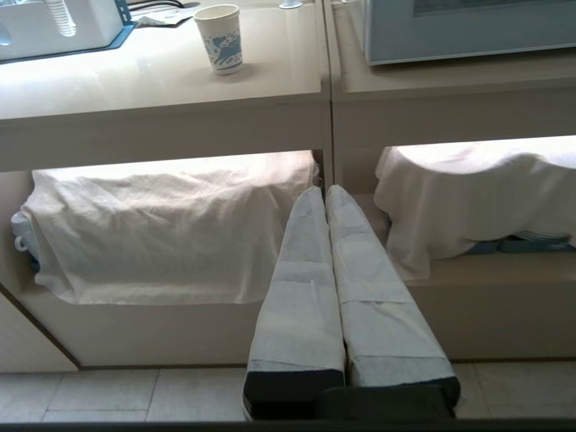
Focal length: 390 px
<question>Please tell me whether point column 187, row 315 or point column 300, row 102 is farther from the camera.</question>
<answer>Of point column 187, row 315 and point column 300, row 102, the more distant from the viewpoint is point column 187, row 315.</answer>
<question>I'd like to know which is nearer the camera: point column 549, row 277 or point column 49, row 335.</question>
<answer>Checking point column 549, row 277 against point column 49, row 335, the one with less depth is point column 549, row 277.</answer>
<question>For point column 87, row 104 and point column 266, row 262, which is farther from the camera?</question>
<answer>Between point column 87, row 104 and point column 266, row 262, the greater distance from the camera belongs to point column 266, row 262.</answer>
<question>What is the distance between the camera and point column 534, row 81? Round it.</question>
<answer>The z-distance from the camera to point column 534, row 81 is 56 cm.</answer>
